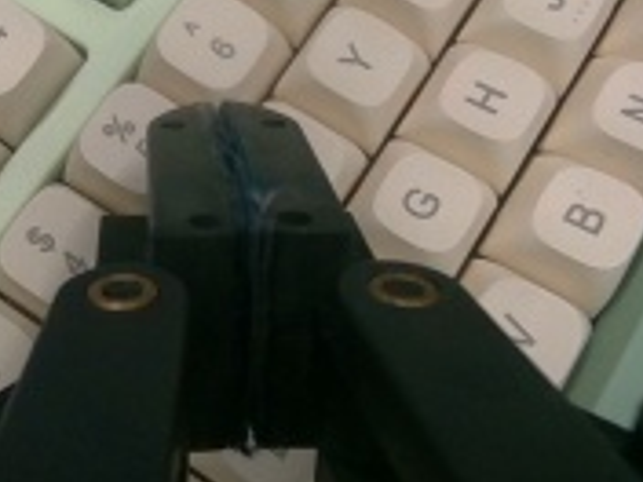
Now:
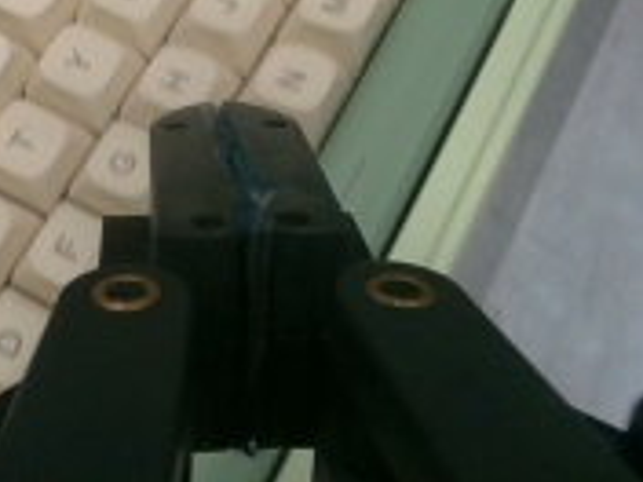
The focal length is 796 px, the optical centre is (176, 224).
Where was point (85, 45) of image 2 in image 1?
[364, 38]
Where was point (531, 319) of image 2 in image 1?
out of view
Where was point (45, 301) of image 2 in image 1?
hidden
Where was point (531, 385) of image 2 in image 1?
on the gripper
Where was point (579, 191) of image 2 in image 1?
out of view
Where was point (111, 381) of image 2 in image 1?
on the gripper
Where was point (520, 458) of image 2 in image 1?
on the gripper
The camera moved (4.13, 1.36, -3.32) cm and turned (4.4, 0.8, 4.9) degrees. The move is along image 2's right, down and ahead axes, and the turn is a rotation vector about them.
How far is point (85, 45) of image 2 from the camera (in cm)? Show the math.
Match in image 1: (364, 38)
Lens distortion: small
Corrected for the turn = (364, 38) rotated by (-4.4, -0.8, -4.9) degrees = (336, 87)
Disparity in x = 336 - 85 = 251 px
Pixels from centre = 336 - 176 = 160 px
Depth = (focal length * move right - pixels from centre * move ahead) / disparity = (796 * 4.13 - 160 * (-3.32)) / 251 = (3287.48 - (-531.2)) / 251 = 3818.68 / 251 = 15.2 cm
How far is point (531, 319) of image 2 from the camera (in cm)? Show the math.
Match in image 1: out of view, so can't triangulate
Depth ~ 15.2 cm
